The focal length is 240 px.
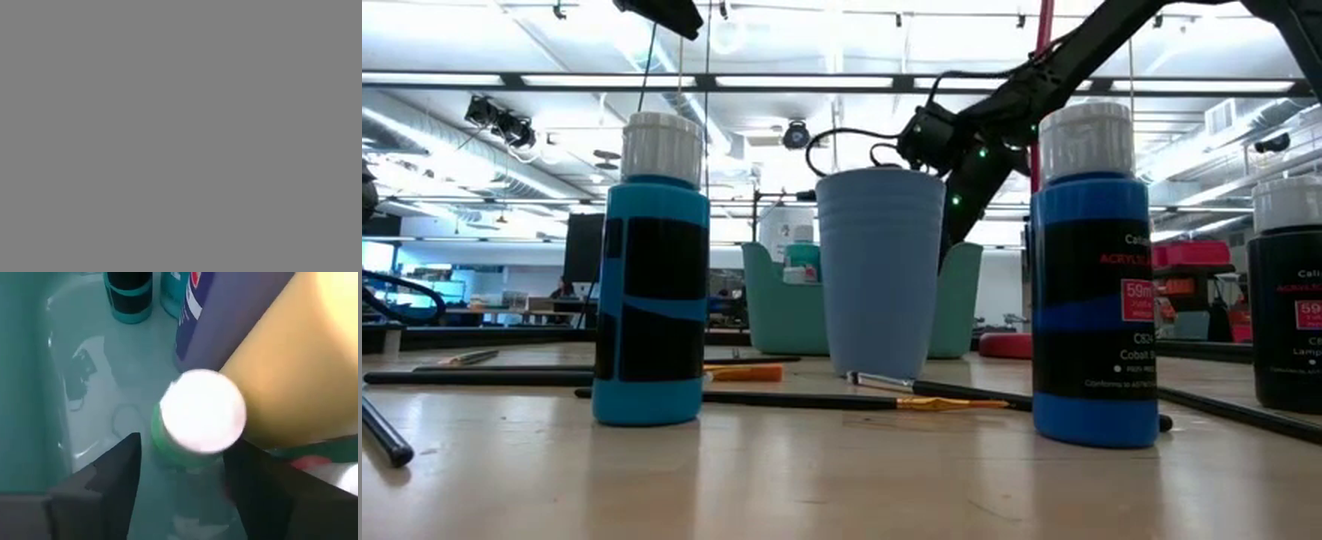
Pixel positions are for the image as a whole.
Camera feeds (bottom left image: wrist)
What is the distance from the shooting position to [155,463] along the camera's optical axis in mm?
168

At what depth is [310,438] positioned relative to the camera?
81 millimetres

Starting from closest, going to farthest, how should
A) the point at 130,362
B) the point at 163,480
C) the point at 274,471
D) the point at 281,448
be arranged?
the point at 274,471 → the point at 281,448 → the point at 163,480 → the point at 130,362

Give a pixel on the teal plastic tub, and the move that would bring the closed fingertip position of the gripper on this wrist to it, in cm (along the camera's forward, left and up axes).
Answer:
[1, 383], offset (0.9, 9.5, 3.1)

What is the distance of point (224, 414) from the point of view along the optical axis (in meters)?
0.078

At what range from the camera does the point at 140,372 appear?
0.184 meters

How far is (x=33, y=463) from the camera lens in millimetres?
131

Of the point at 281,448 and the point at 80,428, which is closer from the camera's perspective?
the point at 281,448

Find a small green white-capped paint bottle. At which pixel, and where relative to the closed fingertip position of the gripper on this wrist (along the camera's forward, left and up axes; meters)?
(198,422), offset (-0.033, -0.003, 0.014)

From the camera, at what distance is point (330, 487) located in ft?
0.213

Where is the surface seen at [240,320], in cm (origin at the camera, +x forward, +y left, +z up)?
(11.0, -2.7, 3.8)

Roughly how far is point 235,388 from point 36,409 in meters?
0.129

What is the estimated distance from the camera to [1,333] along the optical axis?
12.7cm

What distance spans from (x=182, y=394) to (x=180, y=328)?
3.38 inches

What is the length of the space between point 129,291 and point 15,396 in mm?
95

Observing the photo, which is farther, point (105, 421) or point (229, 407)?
point (105, 421)

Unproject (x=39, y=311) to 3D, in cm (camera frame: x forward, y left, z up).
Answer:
(17.5, 10.5, 7.2)

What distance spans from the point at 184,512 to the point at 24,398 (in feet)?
0.408

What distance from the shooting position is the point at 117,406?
175 millimetres
